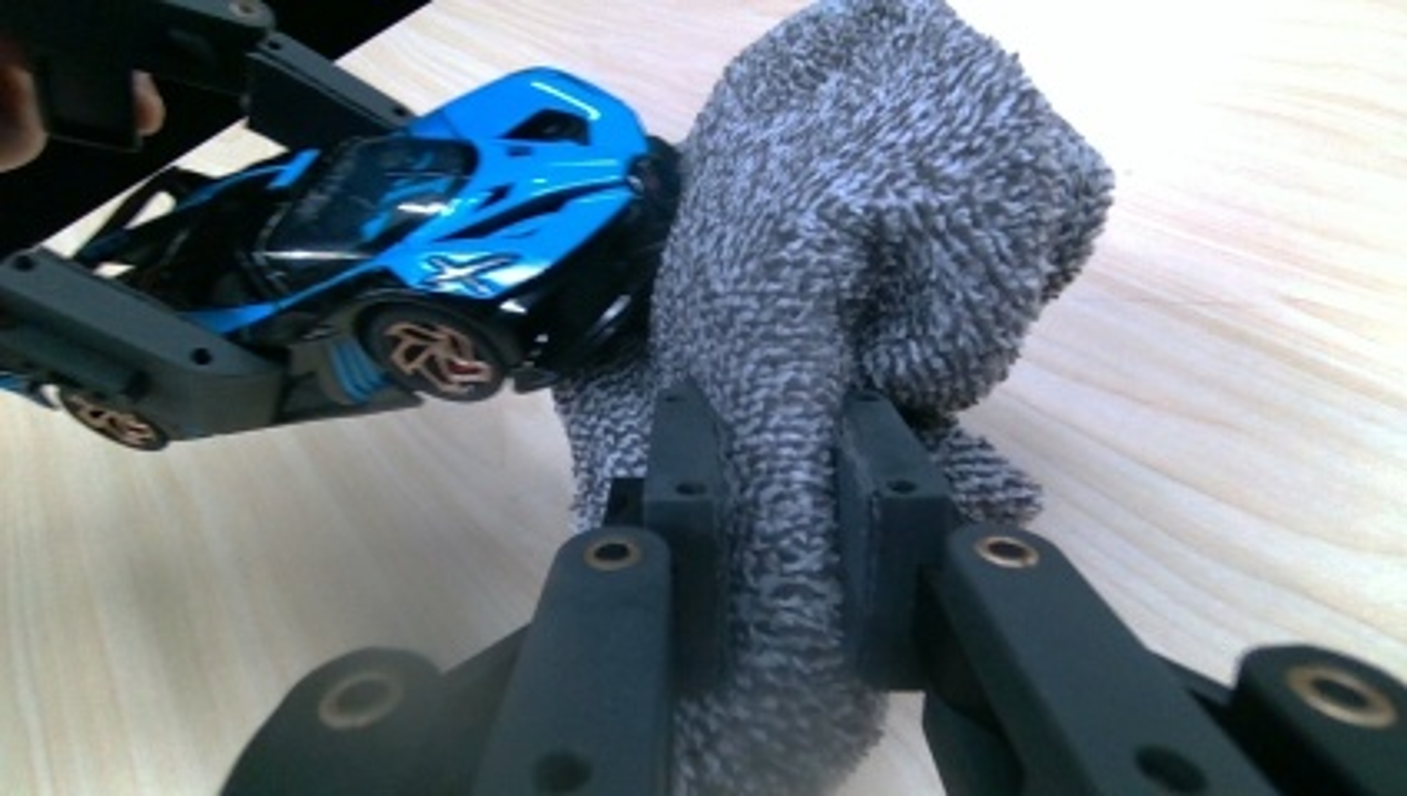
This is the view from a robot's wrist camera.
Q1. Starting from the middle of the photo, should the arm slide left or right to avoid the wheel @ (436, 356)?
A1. right

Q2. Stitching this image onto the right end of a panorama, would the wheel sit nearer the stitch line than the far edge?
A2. yes

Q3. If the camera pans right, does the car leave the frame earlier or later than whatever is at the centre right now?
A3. earlier

